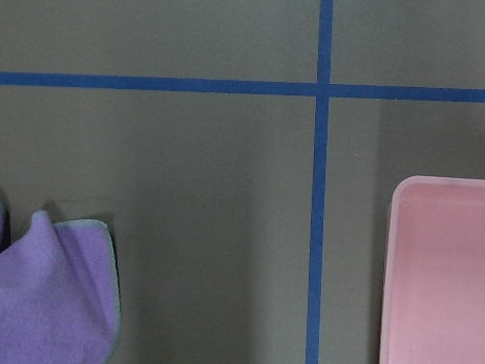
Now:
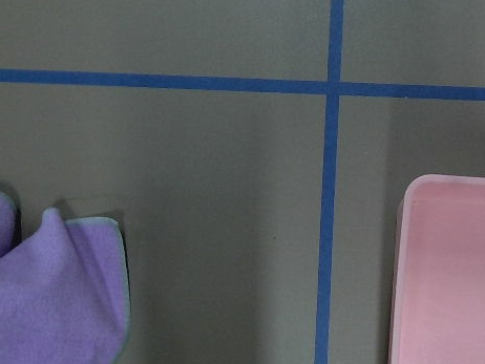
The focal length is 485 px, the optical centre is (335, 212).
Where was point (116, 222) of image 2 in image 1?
[105, 225]
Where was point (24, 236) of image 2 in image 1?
[13, 239]
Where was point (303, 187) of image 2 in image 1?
[294, 188]
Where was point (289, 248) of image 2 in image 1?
[279, 249]
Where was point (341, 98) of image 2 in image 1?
[331, 99]
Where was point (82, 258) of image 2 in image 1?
[71, 261]
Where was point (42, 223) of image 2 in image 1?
[31, 226]
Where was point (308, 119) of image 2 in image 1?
[298, 120]
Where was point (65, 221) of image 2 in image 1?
[54, 224]
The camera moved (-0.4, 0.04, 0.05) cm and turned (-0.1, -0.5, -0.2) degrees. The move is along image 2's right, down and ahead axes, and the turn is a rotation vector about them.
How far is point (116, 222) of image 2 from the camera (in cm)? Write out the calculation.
In image 1: (105, 225)
Lens distortion: small
Without the rotation = (105, 225) rotated by (0.1, 0.5, 0.2) degrees = (110, 223)
Shift in x = 110 − 116 = -6 px, too small to triangulate
Estimated depth ≈ 36.8 cm
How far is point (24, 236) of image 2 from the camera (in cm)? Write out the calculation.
In image 1: (13, 239)
Lens distortion: small
Without the rotation = (13, 239) rotated by (0.1, 0.5, 0.2) degrees = (19, 237)
Shift in x = 19 − 24 = -5 px, too small to triangulate
Estimated depth ≈ 37.5 cm
